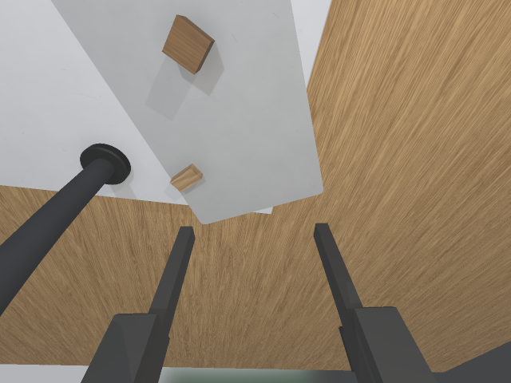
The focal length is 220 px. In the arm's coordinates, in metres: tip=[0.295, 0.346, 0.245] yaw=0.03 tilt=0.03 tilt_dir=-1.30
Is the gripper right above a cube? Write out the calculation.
Cube: pixel (188, 44)
Where the gripper would land: (250, 103)
Gap right in the picture ~ -0.083 m
Gap up in the picture ~ 0.095 m
Picture right, in the arm's axes = (cos(yaw), sin(yaw)) = (cos(0.03), sin(0.03)) = (1.000, 0.030)
Picture up, in the arm's axes = (-sin(yaw), cos(yaw)) = (-0.030, 1.000)
Move = gap right * picture right + gap up * picture up = -0.083 * (1.000, 0.030) + 0.095 * (-0.030, 1.000) = (-0.086, 0.093) m
Goal = tip + move = (0.295, 0.346) + (-0.086, 0.093) = (0.209, 0.439) m
Length of the move = sqrt((-0.086)**2 + 0.093**2) = 0.127 m
Lined up (within 0.02 m)? 0.127 >= 0.02, so no
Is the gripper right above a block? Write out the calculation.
Block: pixel (186, 178)
Where the gripper would land: (250, 103)
Gap right in the picture ~ -0.140 m
Gap up in the picture ~ -0.145 m
Picture right, in the arm's axes = (cos(yaw), sin(yaw)) = (cos(0.03), sin(0.03)) = (1.000, 0.030)
Picture up, in the arm's axes = (-sin(yaw), cos(yaw)) = (-0.030, 1.000)
Move = gap right * picture right + gap up * picture up = -0.140 * (1.000, 0.030) + (-0.145) * (-0.030, 1.000) = (-0.136, -0.149) m
Goal = tip + move = (0.295, 0.346) + (-0.136, -0.149) = (0.159, 0.197) m
Length of the move = sqrt((-0.136)**2 + (-0.149)**2) = 0.202 m
Lined up (within 0.02 m)? 0.202 >= 0.02, so no
